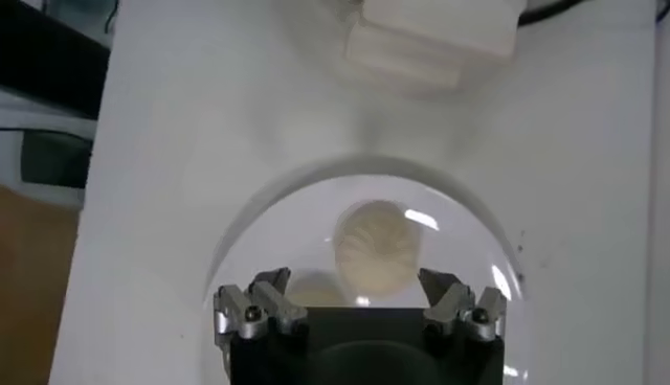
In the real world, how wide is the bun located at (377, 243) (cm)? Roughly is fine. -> approx. 9 centimetres
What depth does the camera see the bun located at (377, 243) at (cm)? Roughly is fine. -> approx. 34 centimetres
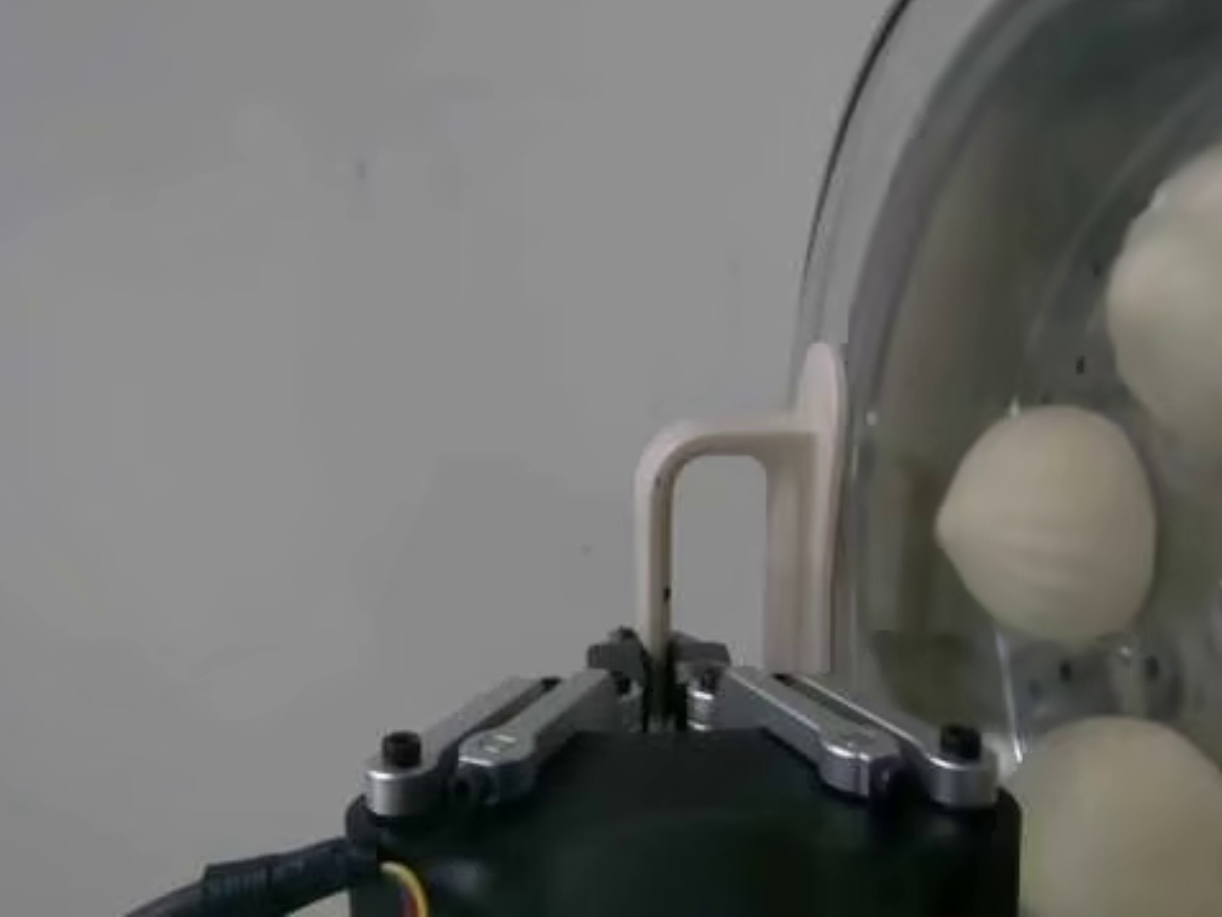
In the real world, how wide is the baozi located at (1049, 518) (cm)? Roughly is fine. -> approx. 6 centimetres
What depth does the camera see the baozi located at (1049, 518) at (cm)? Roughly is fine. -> approx. 26 centimetres
